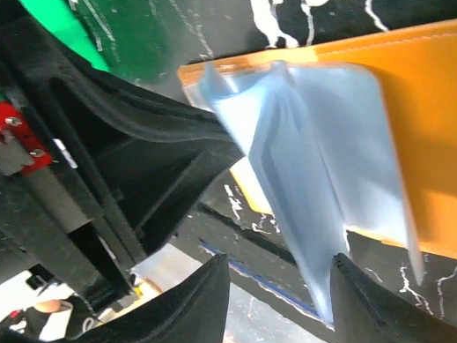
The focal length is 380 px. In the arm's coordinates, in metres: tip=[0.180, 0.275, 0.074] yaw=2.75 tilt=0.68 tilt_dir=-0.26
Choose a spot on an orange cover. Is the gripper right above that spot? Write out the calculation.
Orange cover: pixel (429, 60)
Where the gripper would land: (304, 228)
Offset right in the picture ~ 0.016 m
Offset up in the picture ~ 0.064 m
Picture right, in the arm's axes = (cos(yaw), sin(yaw)) = (cos(2.75), sin(2.75)) = (-0.924, 0.382)
Picture up, in the arm's axes = (-sin(yaw), cos(yaw)) = (-0.382, -0.924)
Move = offset right * picture right + offset up * picture up = 0.016 * (-0.924, 0.382) + 0.064 * (-0.382, -0.924) = (-0.039, -0.053) m
Target = tip + move = (0.180, 0.275) + (-0.039, -0.053) = (0.141, 0.222) m
Length of the move = sqrt((-0.039)**2 + (-0.053)**2) = 0.066 m
Lined up (within 0.02 m)? 0.066 >= 0.02, so no
